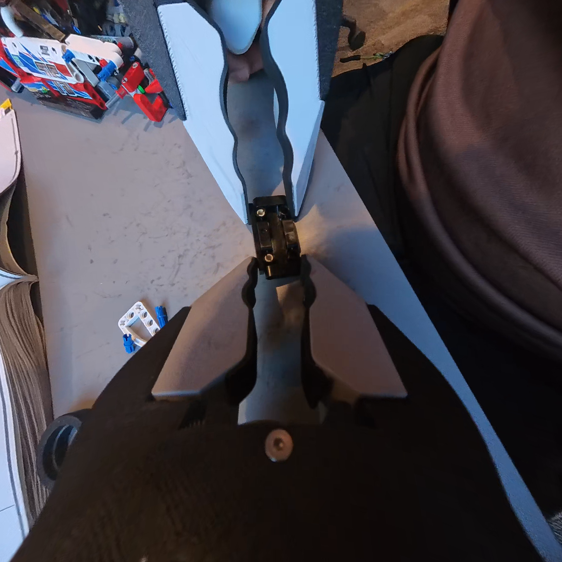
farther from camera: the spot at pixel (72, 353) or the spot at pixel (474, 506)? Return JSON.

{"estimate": "spot at pixel (72, 353)"}

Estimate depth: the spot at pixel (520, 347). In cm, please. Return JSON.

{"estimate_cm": 18.3}

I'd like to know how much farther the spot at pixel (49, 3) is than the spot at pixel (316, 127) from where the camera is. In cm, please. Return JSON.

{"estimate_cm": 8.3}

